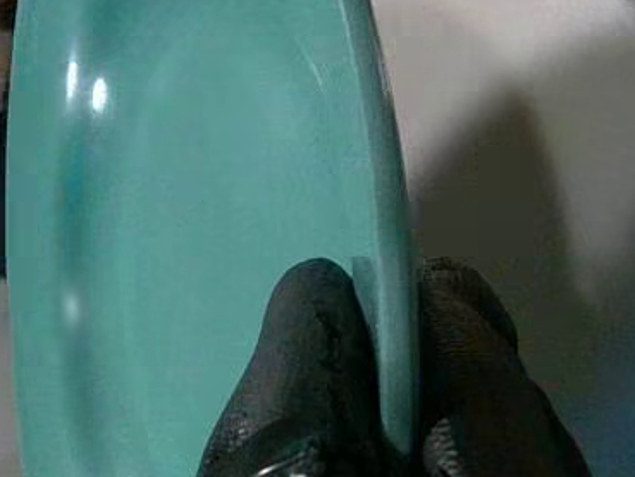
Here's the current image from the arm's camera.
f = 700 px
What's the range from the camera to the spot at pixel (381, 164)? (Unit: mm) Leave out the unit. 68
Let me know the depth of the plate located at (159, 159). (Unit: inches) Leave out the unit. 7.1
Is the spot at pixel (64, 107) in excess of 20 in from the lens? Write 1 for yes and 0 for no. 0
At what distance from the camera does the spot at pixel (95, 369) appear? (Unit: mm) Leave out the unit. 212
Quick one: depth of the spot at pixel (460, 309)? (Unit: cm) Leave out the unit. 7.8
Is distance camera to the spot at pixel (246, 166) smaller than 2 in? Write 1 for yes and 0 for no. 0
